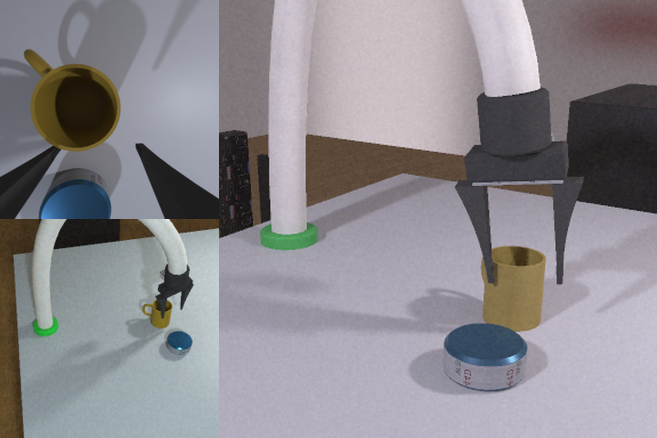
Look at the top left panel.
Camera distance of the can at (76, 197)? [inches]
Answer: About 6.5 in from the camera.
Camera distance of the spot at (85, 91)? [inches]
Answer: About 7.5 in from the camera.
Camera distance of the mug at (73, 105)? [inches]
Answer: About 7.5 in from the camera.
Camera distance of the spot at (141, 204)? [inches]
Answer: About 8.5 in from the camera.
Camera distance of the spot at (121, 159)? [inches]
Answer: About 8.1 in from the camera.
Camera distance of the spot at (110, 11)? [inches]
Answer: About 7.6 in from the camera.
